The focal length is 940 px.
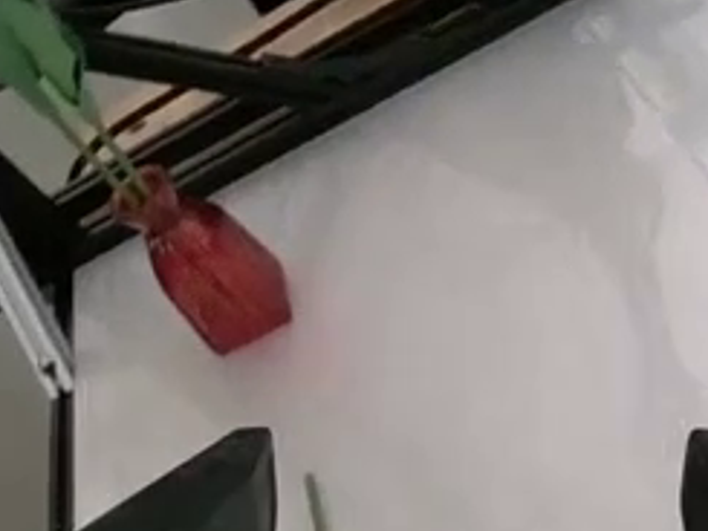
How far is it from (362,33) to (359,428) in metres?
0.315

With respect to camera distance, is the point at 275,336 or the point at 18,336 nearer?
the point at 275,336

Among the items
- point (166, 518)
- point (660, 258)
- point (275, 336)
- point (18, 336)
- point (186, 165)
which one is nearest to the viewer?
point (166, 518)

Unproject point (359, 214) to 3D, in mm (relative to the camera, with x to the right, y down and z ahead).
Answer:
(4, -31, 582)

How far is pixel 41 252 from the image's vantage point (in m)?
0.667

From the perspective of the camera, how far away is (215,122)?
68.8cm

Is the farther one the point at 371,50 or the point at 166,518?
the point at 371,50

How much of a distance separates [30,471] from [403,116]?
1.074ft

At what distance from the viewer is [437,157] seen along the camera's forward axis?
0.583 metres

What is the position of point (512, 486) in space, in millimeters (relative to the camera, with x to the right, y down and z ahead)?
(73, 101, 419)

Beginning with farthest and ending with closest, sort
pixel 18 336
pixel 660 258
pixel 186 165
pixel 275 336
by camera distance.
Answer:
pixel 186 165 > pixel 18 336 > pixel 275 336 > pixel 660 258

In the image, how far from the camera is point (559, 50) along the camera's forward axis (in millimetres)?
592

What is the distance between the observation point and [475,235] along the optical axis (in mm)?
527

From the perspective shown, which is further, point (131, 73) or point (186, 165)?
point (186, 165)

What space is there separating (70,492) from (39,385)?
102 mm

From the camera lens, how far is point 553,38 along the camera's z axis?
23.73 inches

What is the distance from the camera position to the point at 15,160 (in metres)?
0.697

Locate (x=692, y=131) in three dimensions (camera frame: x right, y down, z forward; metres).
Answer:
(0.183, -0.072, 0.501)

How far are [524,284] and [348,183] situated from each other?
0.536 feet

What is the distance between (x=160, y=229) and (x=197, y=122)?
20.5 centimetres

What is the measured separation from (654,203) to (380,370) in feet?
0.554

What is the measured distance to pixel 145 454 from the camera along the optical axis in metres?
0.540

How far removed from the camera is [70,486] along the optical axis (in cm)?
55.3
